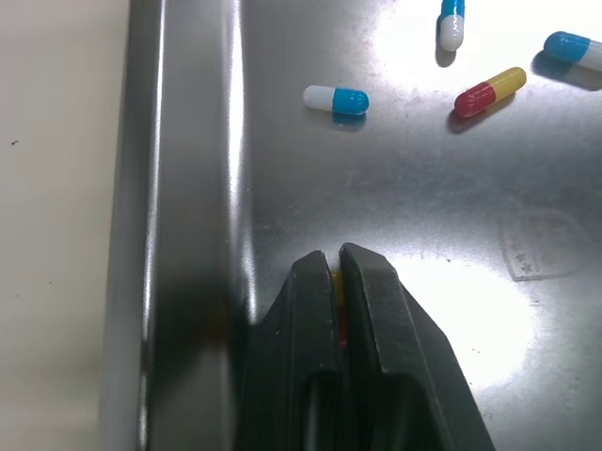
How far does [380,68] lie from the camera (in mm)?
118

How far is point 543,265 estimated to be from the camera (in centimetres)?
9.5

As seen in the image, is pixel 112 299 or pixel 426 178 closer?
pixel 112 299

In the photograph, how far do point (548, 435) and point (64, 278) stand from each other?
0.435ft

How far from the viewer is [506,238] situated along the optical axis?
97 mm

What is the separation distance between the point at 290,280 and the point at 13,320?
8.3cm

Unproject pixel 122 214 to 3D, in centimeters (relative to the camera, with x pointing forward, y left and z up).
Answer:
(8.4, 4.1, 0.3)

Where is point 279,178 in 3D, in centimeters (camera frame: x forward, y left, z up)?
(11.0, 0.7, 1.4)

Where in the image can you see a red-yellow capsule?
[337,299]

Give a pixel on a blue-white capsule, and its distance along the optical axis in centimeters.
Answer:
[337,99], 11.2 centimeters

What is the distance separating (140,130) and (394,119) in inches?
2.84

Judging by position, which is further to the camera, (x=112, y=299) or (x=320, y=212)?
(x=320, y=212)

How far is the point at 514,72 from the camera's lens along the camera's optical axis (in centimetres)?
11.0

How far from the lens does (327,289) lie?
76 millimetres

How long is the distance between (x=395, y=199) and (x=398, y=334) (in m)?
0.05

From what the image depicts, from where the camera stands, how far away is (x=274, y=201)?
0.11 metres

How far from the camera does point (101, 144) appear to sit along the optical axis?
0.12 m

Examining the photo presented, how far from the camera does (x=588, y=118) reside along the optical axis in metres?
0.11
